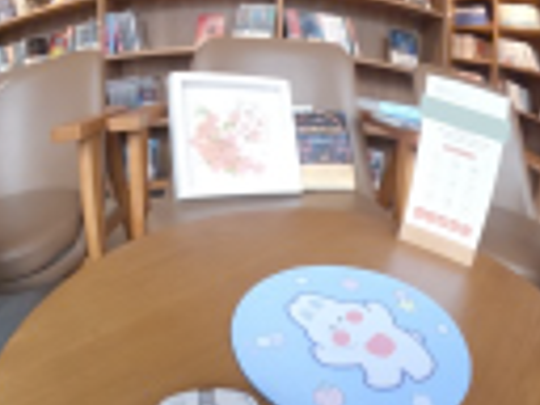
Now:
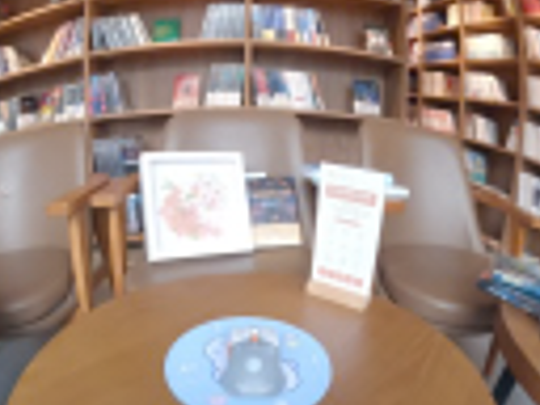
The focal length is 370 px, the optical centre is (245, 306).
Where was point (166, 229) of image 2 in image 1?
[199, 162]
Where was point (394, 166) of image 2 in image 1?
hidden
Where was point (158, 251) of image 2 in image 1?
[188, 186]
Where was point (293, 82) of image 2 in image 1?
[327, 25]
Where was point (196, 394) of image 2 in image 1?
[290, 385]
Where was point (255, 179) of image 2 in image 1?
[301, 112]
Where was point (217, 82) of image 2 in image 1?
[245, 21]
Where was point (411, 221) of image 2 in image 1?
hidden
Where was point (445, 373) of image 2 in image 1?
out of view
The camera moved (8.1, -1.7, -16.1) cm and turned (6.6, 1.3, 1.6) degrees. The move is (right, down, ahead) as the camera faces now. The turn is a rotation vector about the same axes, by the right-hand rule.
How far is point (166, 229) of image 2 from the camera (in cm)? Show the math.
Match in image 1: (199, 162)
Lens distortion: too large to triangulate
Depth by eye ≈ 91.8 cm
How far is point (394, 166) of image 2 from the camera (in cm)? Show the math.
Match in image 1: hidden, so can't triangulate
Depth by eye ≈ 111.4 cm
